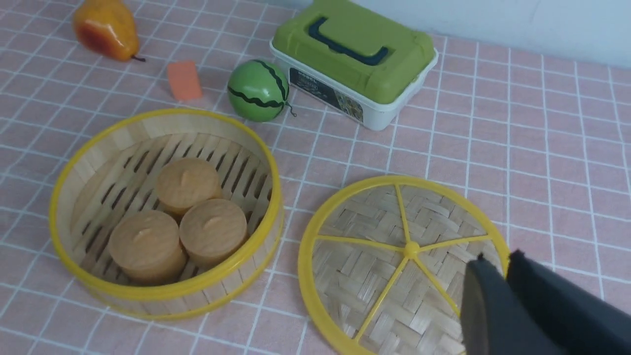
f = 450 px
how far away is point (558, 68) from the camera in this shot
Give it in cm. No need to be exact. 67 centimetres
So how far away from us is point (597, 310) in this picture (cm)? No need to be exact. 9 centimetres
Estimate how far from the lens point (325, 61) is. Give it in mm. 556 millimetres
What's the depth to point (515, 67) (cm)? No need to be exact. 67 centimetres
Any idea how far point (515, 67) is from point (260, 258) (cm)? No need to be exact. 48 centimetres
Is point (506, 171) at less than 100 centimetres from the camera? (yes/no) yes
